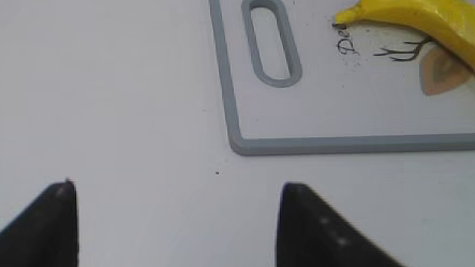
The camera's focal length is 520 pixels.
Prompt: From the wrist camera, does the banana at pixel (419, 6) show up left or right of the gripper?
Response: right

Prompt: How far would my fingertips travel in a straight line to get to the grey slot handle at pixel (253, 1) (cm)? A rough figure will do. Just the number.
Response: 39

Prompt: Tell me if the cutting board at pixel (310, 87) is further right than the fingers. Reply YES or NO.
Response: YES

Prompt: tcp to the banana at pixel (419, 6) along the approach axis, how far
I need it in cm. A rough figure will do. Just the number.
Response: 34

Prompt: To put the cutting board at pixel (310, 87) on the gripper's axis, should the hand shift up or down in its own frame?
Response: down

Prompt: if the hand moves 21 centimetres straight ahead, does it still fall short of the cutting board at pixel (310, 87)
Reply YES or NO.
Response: YES

